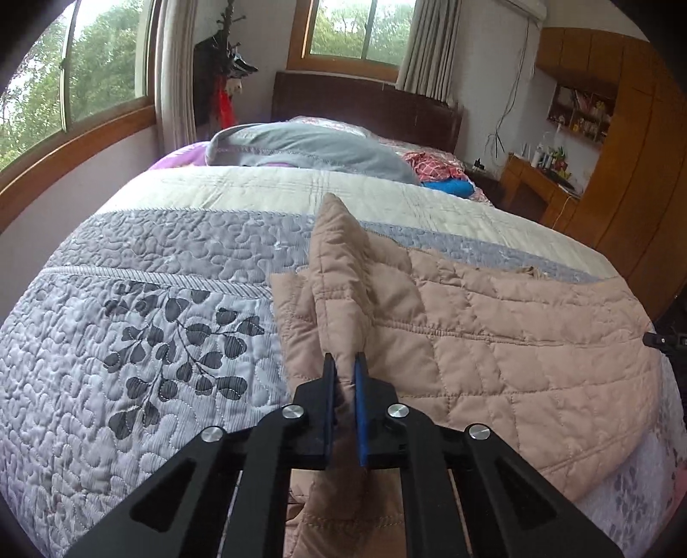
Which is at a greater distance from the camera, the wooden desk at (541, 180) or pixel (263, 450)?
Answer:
The wooden desk at (541, 180)
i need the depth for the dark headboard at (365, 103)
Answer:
192.1 centimeters
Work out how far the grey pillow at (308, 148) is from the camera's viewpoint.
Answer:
70.5 centimeters
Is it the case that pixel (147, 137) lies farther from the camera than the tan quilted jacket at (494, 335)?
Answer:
Yes
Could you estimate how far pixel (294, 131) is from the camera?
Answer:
71.6 centimeters
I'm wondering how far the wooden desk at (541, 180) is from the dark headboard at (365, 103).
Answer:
176.4 centimeters
